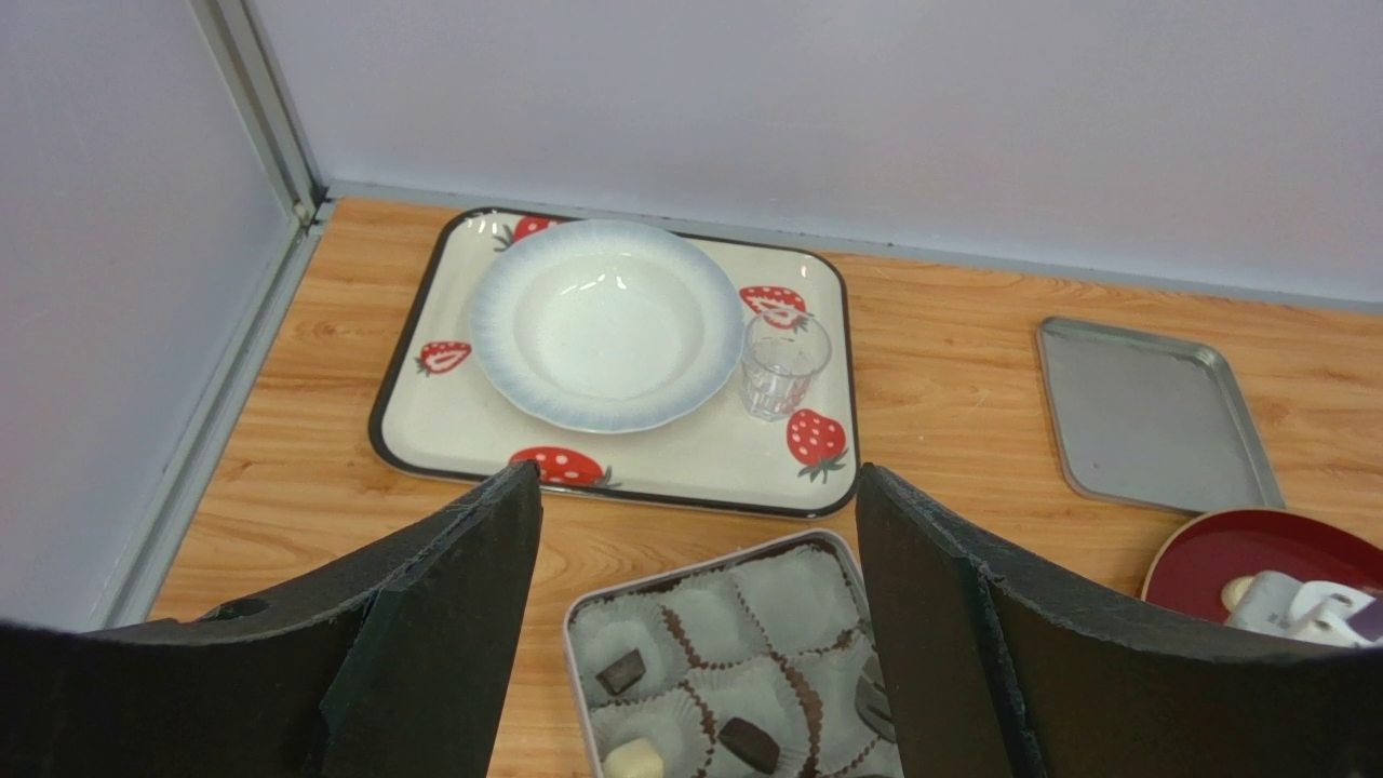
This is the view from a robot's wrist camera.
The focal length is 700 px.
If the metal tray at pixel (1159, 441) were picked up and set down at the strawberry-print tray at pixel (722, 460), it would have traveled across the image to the left.
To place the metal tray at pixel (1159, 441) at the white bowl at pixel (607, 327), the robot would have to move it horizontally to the left in the image.
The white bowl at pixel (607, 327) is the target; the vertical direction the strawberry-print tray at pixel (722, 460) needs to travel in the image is up.
